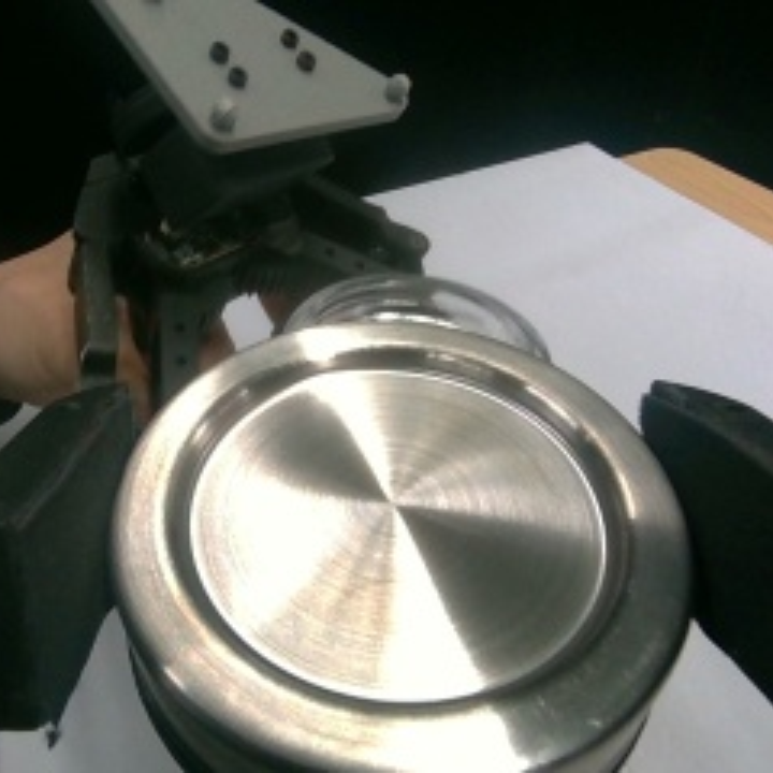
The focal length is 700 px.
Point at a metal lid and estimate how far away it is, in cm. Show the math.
Position in the image: (397, 545)
Endpoints: (114, 547), (684, 547)
Size in pixels = 684 - 114 = 570 px
True size ~ 6.3 cm
Depth = focal length * true size / size in pixels = 700 * 6.3 / 570 = 7.7 cm
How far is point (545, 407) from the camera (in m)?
0.089
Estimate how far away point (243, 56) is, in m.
0.156
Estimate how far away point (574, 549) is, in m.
0.077
